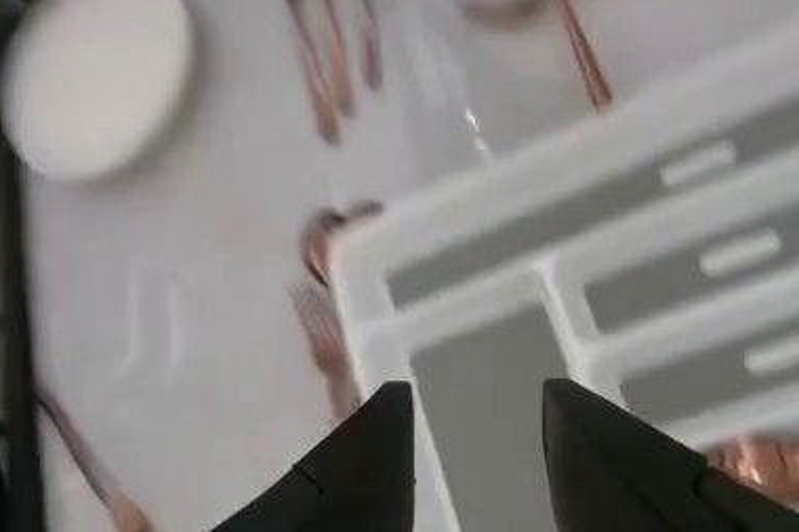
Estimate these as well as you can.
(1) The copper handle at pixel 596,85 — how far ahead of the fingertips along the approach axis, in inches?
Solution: 14.4 inches
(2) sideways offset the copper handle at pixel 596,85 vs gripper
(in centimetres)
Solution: right: 10.1 centimetres
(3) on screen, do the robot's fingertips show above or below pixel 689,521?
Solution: above
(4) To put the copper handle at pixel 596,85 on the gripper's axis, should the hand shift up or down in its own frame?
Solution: up
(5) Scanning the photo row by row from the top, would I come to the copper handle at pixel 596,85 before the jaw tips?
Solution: yes
